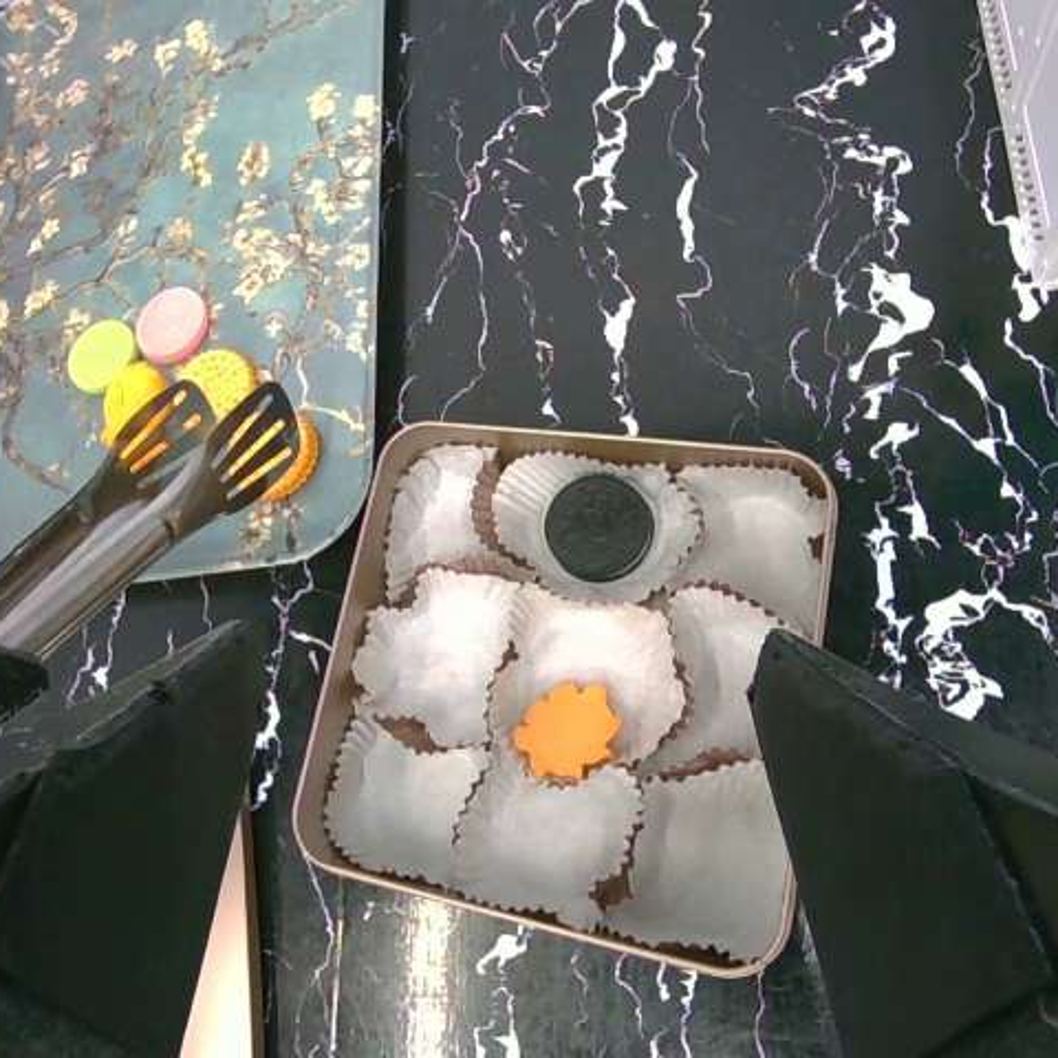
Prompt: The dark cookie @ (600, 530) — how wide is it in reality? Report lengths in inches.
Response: Best guess: 1.8 in.

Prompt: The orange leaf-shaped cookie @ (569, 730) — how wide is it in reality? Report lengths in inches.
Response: Best guess: 1.5 in.

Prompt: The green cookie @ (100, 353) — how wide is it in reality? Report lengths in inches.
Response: Best guess: 1.7 in.

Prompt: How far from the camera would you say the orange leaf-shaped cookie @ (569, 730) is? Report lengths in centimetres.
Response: It's roughly 34.4 cm from the lens.

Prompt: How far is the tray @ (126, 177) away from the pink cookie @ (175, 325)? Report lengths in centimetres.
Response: My estimate is 13.1 cm.

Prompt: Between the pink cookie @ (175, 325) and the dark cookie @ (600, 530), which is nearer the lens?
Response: The dark cookie.

